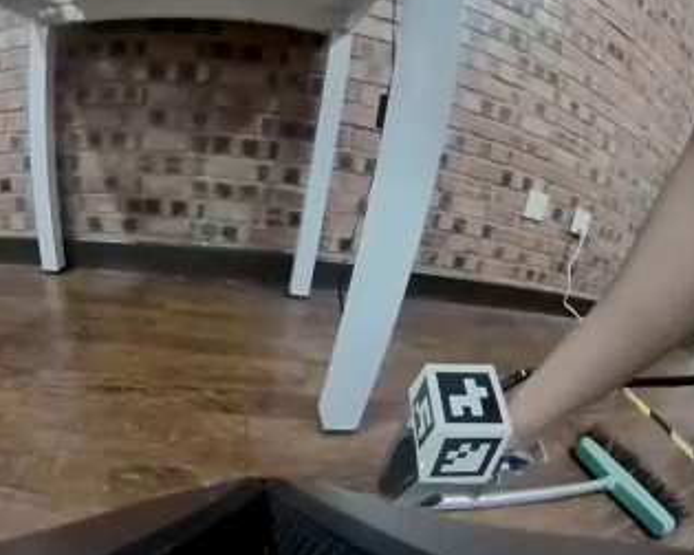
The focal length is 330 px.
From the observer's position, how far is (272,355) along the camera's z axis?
2.003 feet

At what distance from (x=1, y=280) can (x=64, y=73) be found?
596mm

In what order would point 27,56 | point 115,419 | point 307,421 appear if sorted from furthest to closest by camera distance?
point 27,56 → point 307,421 → point 115,419

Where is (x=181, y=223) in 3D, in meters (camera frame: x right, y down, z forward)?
(-0.446, -0.159, 0.838)

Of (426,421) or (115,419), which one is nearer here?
(426,421)

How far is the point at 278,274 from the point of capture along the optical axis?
37.76 inches

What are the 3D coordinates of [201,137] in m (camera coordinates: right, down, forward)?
(-0.359, -0.374, 0.781)

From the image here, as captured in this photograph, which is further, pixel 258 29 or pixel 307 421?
pixel 258 29

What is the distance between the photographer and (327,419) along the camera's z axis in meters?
0.45

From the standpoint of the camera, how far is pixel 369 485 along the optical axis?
384 millimetres

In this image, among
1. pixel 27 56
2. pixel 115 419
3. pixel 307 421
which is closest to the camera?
pixel 115 419

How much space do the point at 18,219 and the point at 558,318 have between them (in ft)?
6.36

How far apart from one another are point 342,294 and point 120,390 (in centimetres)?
69.5

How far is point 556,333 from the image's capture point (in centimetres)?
113.4

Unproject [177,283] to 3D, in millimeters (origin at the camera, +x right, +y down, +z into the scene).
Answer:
(-457, 8, 825)

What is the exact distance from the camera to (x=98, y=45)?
0.61 meters

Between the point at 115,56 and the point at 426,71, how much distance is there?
0.80 metres

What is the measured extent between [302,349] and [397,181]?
41.8 cm

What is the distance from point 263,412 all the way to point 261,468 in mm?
103

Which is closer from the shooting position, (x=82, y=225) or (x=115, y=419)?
(x=115, y=419)

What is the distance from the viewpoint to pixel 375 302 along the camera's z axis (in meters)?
0.40

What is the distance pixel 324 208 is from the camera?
848mm

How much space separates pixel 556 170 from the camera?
1.11 m
